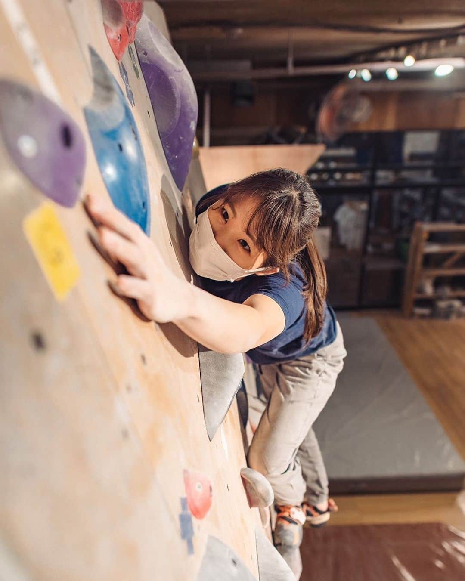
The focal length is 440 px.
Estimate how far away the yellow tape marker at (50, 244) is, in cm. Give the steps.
Edges: (34, 209), (70, 291)
Physical size across the line of sight ≈ 7.1 cm
Size in the image = √((70 - 34)² + (291 - 209)²) = 90 px
Depth = focal length × physical size / size in the image = 440 × 7.1 / 90 = 34.7 cm
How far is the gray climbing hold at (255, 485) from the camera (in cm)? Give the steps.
Edges: (249, 467), (261, 508)
Physical size across the line of sight ≈ 8.9 cm
Size in the image = √((261 - 249)² + (508 - 467)²) = 43 px
Depth = focal length × physical size / size in the image = 440 × 8.9 / 43 = 91.1 cm
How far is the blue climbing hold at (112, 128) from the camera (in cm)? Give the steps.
Edges: (93, 47), (143, 230)
Physical size across the line of sight ≈ 21.7 cm
Size in the image = √((143 - 93)² + (230 - 47)²) = 190 px
Depth = focal length × physical size / size in the image = 440 × 21.7 / 190 = 50.3 cm
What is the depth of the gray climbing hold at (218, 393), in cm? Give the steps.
Edges: (203, 348), (211, 440)
Physical size across the line of sight ≈ 15.9 cm
Size in the image = √((211 - 203)² + (440 - 348)²) = 92 px
Depth = focal length × physical size / size in the image = 440 × 15.9 / 92 = 76.0 cm
